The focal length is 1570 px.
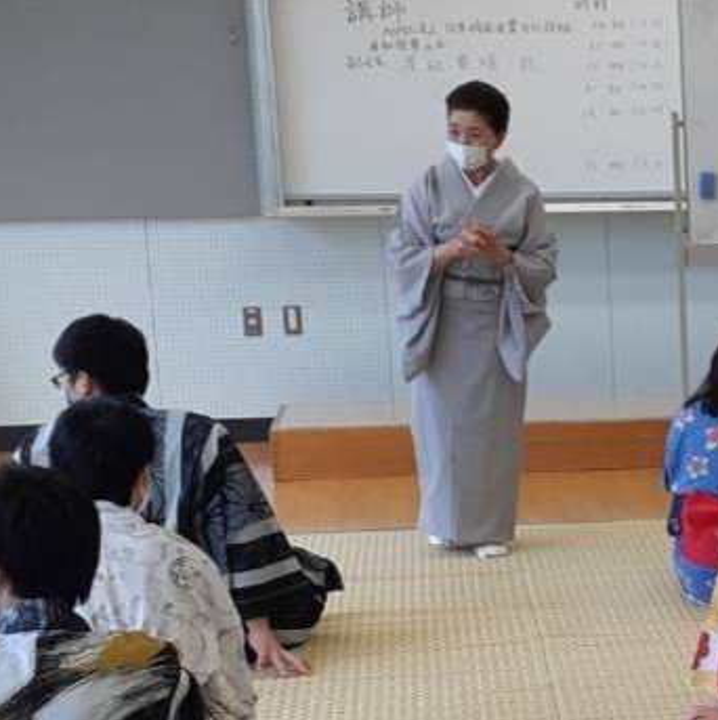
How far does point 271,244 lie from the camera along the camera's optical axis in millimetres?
6240

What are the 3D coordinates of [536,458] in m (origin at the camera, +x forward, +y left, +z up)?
(5.69, -0.64, -0.36)

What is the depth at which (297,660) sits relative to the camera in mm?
3626

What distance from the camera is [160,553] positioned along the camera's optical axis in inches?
109

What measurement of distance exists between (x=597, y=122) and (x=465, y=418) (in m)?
1.98

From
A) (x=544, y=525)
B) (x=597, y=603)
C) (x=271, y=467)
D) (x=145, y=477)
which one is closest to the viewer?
(x=145, y=477)

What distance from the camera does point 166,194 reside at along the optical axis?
20.2ft

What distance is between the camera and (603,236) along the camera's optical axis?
632 centimetres

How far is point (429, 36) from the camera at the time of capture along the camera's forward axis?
6.02 metres

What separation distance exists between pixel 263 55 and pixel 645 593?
2.78 metres

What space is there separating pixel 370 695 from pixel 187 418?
28.8 inches

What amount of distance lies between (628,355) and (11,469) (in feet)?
15.0

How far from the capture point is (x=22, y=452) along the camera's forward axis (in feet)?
10.7

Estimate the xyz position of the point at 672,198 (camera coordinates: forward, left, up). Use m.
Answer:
(6.14, -1.21, 0.61)

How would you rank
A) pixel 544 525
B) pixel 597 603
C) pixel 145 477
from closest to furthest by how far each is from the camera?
pixel 145 477 → pixel 597 603 → pixel 544 525

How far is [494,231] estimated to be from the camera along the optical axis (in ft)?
15.0

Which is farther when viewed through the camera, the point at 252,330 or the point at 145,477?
the point at 252,330

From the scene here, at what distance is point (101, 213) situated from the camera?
20.2 ft

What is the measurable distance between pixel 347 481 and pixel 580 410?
3.07ft

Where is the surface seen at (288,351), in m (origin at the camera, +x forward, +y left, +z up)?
(6.33, 0.28, 0.03)

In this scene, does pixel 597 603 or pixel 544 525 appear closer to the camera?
pixel 597 603

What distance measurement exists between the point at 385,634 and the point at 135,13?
306 centimetres

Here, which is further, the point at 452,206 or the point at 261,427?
the point at 261,427
